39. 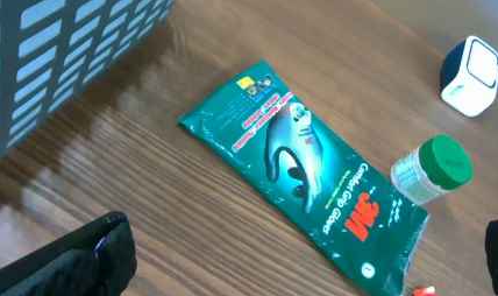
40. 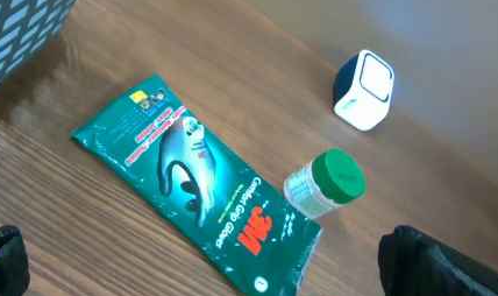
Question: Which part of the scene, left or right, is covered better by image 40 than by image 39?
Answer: Right

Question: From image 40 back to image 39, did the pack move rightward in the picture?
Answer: Yes

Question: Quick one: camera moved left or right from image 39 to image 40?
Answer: Right

